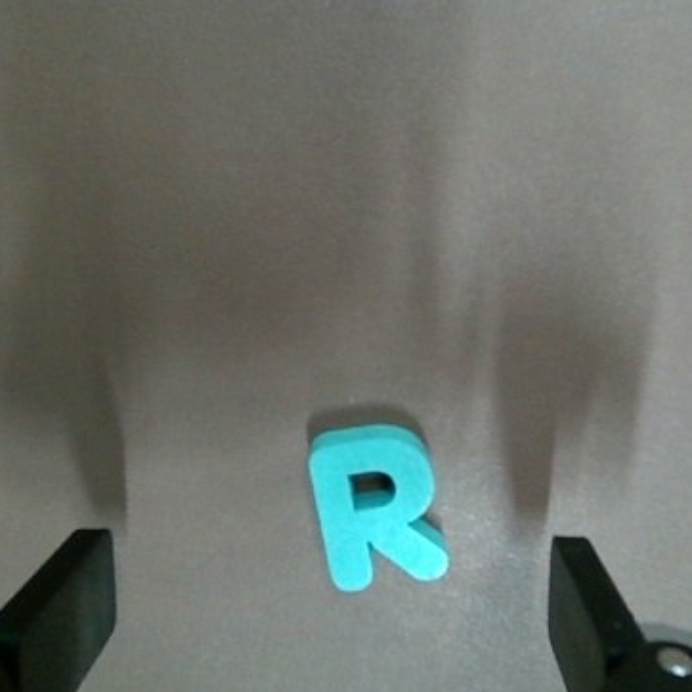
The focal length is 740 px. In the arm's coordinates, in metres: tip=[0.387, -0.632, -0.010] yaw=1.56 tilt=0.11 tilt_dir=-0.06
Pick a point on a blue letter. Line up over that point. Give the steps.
Blue letter: pixel (381, 519)
Going straight down, the gripper lands at: (334, 573)
Error right in the image ≈ 0.011 m
Error up in the image ≈ 0.017 m
Image right, in the arm's axes = (cos(yaw), sin(yaw)) = (cos(1.56), sin(1.56)) = (0.011, 1.000)
Image up, in the arm's axes = (-sin(yaw), cos(yaw)) = (-1.000, 0.011)
Move = error right × image right + error up × image up = 0.011 × (0.011, 1.000) + 0.017 × (-1.000, 0.011) = (-0.017, 0.011) m
Goal = tip + move = (0.387, -0.632) + (-0.017, 0.011) = (0.370, -0.621) m
Length of the move = √((-0.017)² + 0.011²) = 0.02025 m
Already lined up (within 0.02 m)? 0.02025 ≥ 0.02, so no
